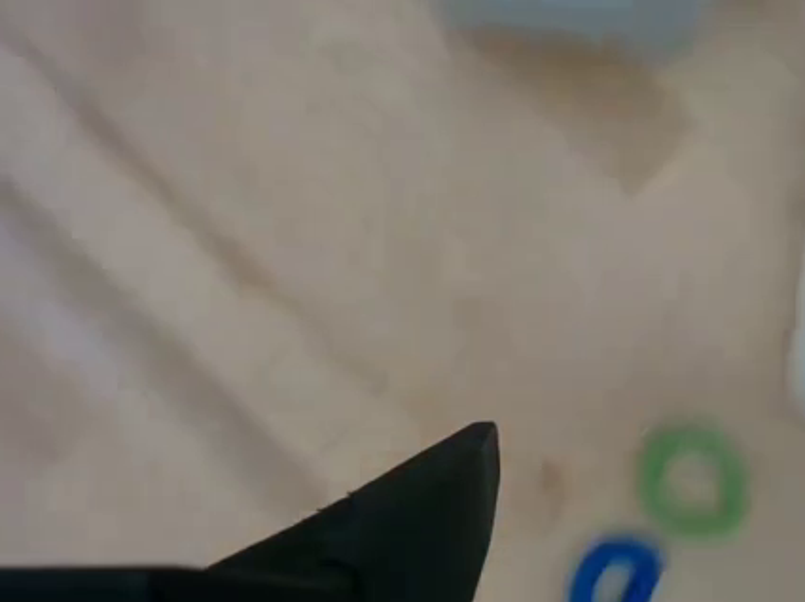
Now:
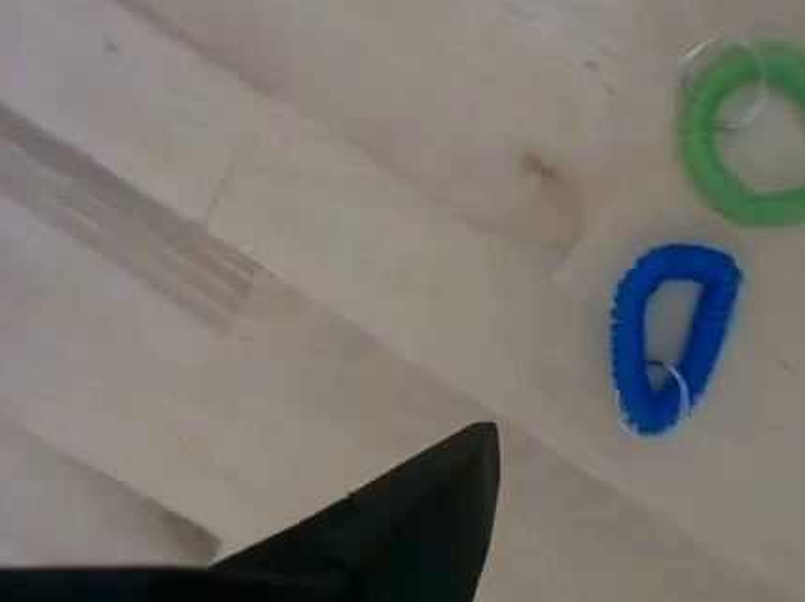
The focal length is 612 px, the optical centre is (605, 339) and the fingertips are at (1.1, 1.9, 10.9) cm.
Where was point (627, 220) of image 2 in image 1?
[591, 513]
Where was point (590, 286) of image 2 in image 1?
[559, 554]
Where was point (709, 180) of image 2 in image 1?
[650, 500]
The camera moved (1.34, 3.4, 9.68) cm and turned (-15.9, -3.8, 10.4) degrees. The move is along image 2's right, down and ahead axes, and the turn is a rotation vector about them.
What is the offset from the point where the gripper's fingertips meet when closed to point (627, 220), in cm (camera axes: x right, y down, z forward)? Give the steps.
Match in image 1: (591, 513)
Lens distortion: small
Without the rotation = (591, 513) rotated by (15.9, 3.8, -10.4) degrees = (647, 336)
Shift in y = 336 − 220 = 116 px
Pixels from centre = 336 − 339 = -3 px
Depth = (focal length × move down − pixels from centre × move ahead) / shift = (612 × 3.4 − (-3) × 9.68) / 116 = (2080.8 − (-29.04)) / 116 = 2109.84 / 116 = 18.2 cm
Right of the camera = (x − centre x) × depth / focal length = (627 − 605) × 18.2 / 612 = 0.7 cm
Down from the camera = (y − centre y) × depth / focal length = (220 − 339) × 18.2 / 612 = -3.5 cm
Offset = (right, down, depth) − fingertips = (0.7, -3.5, 18.2) − (1.1, 1.9, 10.9) = (-0.4, -5.4, 7.3) cm
Would the fingertips close on that exact spot? no
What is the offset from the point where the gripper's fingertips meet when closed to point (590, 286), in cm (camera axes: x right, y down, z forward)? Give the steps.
Match in image 1: (559, 554)
Lens distortion: small
Without the rotation = (559, 554) rotated by (15.9, 3.8, -10.4) degrees = (624, 377)
Shift in y = 377 − 286 = 91 px
Pixels from centre = 377 − 339 = 38 px
Depth = (focal length × move down − pixels from centre × move ahead) / shift = (612 × 3.4 − 38 × 9.68) / 91 = (2080.8 − 367.84) / 91 = 1712.96 / 91 = 18.8 cm
Right of the camera = (x − centre x) × depth / focal length = (590 − 605) × 18.8 / 612 = -0.5 cm
Down from the camera = (y − centre y) × depth / focal length = (286 − 339) × 18.8 / 612 = -1.6 cm
Offset = (right, down, depth) − fingertips = (-0.5, -1.6, 18.8) − (1.1, 1.9, 10.9) = (-1.6, -3.5, 7.9) cm
Would the fingertips close on that exact spot? no
